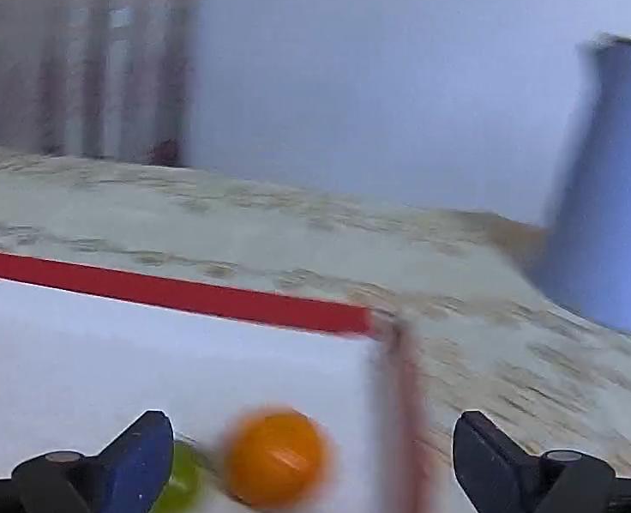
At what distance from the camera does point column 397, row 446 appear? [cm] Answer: 27.6
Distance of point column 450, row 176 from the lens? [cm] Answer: 117.5
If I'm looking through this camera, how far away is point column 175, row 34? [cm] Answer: 133.6
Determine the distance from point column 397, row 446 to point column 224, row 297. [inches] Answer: 5.3
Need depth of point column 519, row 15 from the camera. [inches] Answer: 40.3
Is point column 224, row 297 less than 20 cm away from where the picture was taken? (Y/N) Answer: N
